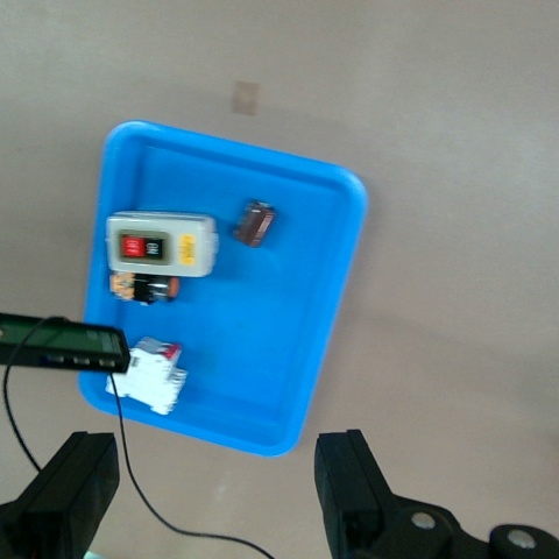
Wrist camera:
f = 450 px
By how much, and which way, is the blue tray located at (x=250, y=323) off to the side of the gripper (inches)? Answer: My estimate is 0.6 in right.
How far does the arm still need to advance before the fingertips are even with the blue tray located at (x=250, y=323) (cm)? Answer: 34.1 cm in the pointing direction.
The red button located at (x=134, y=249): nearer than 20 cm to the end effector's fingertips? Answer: No.
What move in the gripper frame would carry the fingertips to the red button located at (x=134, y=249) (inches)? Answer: You'd move 3.9 in left, 2.8 in up and 11.2 in forward.
